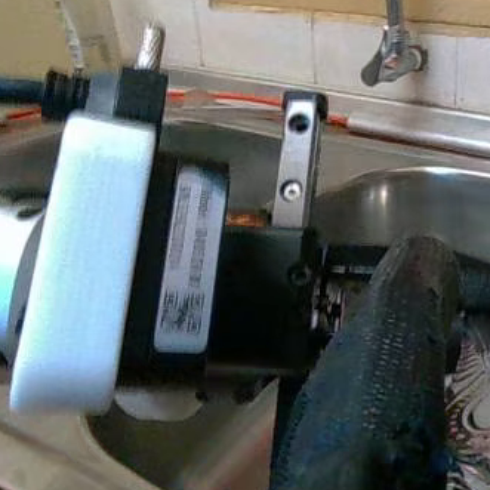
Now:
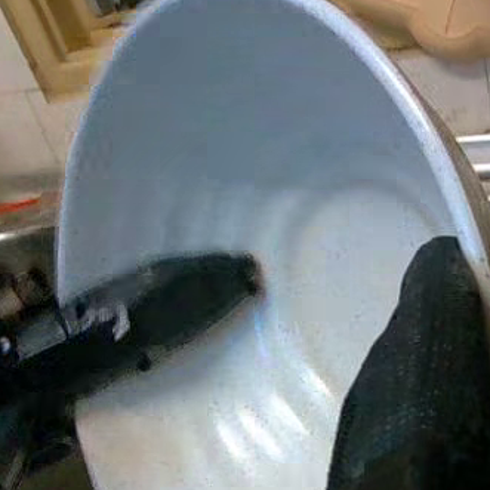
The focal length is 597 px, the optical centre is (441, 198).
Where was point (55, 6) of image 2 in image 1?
out of view
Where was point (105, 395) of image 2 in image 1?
hidden
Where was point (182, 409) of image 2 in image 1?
hidden
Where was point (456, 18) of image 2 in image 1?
out of view
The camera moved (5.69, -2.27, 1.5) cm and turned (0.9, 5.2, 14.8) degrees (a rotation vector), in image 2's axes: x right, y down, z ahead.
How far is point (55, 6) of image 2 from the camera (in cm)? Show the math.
In image 1: out of view, so can't triangulate
Depth ≈ 63.0 cm
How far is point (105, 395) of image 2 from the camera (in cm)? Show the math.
In image 1: hidden, so can't triangulate
Depth ≈ 19.2 cm
